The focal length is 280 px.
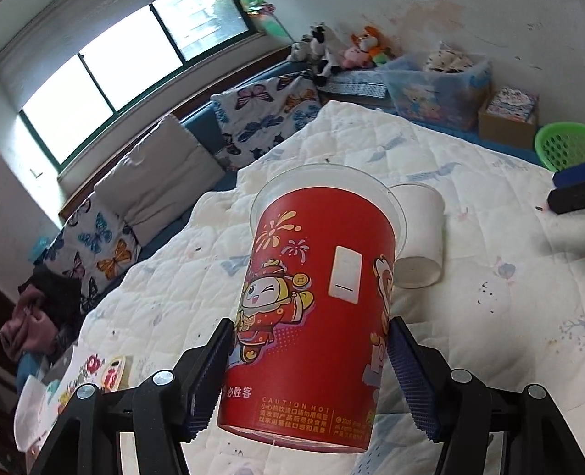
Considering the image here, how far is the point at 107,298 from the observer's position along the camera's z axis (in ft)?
1.658

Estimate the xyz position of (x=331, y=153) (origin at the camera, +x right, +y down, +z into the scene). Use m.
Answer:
(0.070, -0.153, 0.493)

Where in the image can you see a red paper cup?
(315,319)

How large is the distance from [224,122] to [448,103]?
1129mm

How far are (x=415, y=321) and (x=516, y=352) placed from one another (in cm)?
9.9

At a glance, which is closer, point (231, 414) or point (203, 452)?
point (231, 414)

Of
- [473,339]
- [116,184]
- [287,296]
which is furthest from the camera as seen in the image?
[116,184]

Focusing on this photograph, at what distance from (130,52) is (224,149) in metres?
1.403

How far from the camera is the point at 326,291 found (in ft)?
0.316

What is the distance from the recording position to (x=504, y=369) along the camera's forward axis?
0.159 meters

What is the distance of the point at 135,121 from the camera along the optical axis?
5.959 ft

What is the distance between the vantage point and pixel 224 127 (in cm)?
145.7

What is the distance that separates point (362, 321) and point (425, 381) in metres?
0.032

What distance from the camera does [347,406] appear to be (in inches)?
3.05

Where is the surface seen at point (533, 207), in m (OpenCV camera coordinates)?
(0.278, -0.039, 0.239)

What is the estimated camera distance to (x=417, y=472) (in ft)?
0.450

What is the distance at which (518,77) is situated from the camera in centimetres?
70.3

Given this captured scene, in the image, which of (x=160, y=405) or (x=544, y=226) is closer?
(x=160, y=405)
